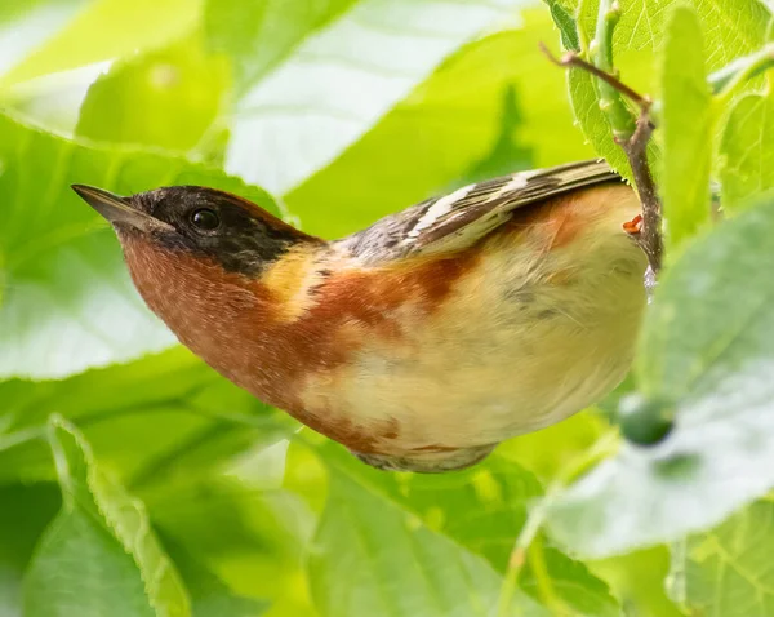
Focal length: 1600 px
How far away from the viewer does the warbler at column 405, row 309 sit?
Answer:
Roughly 236 millimetres.
